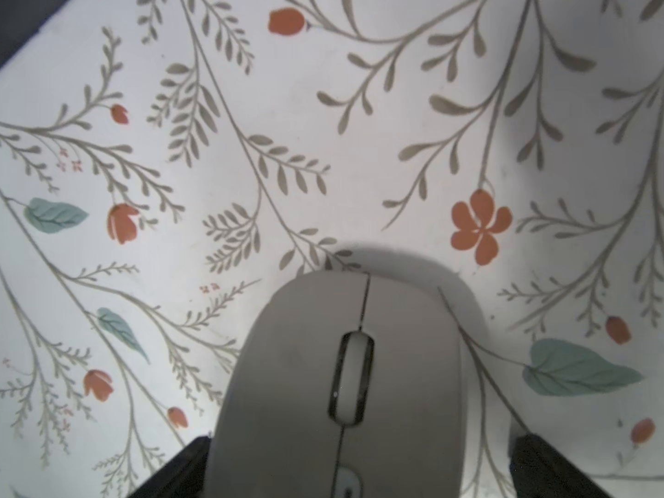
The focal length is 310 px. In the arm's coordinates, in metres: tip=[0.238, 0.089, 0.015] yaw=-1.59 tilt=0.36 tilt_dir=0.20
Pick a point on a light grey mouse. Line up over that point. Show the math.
Light grey mouse: at (337, 451)
Spot straight below the gripper: (363, 450)
Error right in the picture ≈ -0.003 m
Error up in the picture ≈ 0.017 m
Picture right, in the arm's axes = (cos(yaw), sin(yaw)) = (cos(-1.59), sin(-1.59)) = (-0.019, -1.000)
Picture up, in the arm's axes = (-sin(yaw), cos(yaw)) = (1.000, -0.019)
Move = error right × picture right + error up × picture up = -0.003 × (-0.019, -1.000) + 0.017 × (1.000, -0.019) = (0.017, 0.003) m
Goal = tip + move = (0.238, 0.089) + (0.017, 0.003) = (0.255, 0.092) m
Distance to move = √(0.017² + 0.003²) = 0.017 m
Lined up before the move (within 0.02 m)? 0.017 < 0.02, so yes
